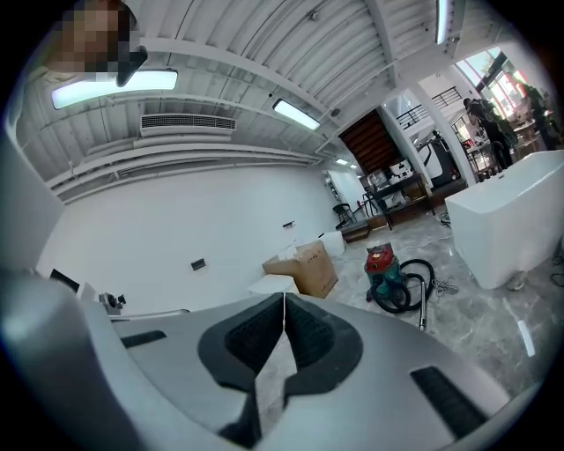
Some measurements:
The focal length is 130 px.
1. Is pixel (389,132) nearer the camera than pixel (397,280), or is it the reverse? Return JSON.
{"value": "pixel (397,280)"}
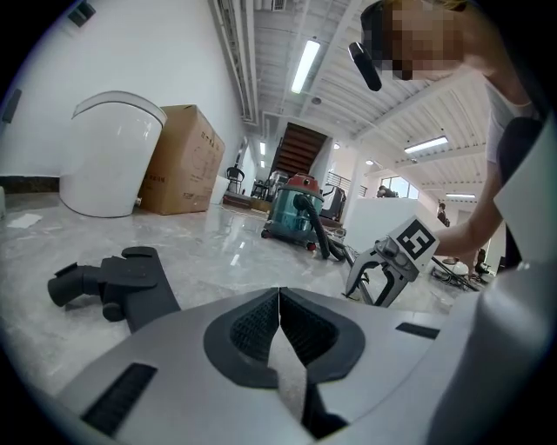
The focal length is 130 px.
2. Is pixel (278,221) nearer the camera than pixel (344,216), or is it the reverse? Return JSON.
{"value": "pixel (278,221)"}
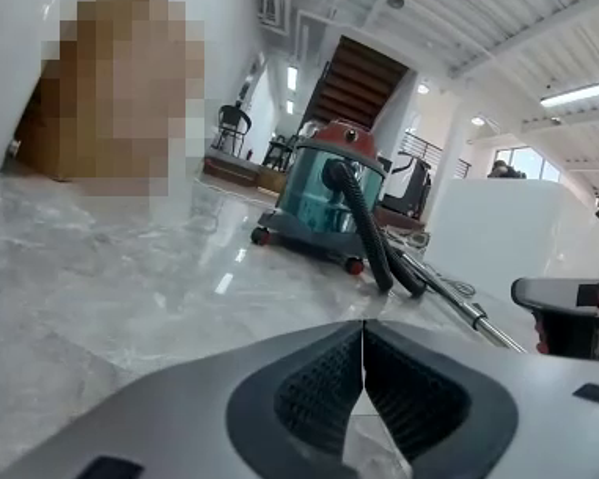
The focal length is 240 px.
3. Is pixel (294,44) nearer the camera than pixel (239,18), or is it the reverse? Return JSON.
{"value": "pixel (239,18)"}
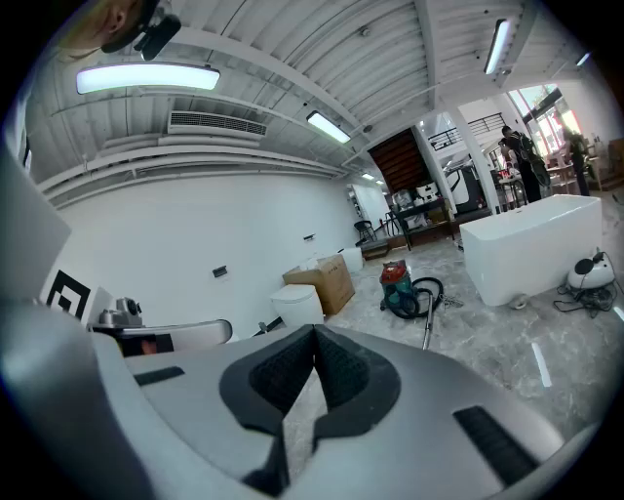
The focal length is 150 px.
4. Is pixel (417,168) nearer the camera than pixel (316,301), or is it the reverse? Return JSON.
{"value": "pixel (316,301)"}
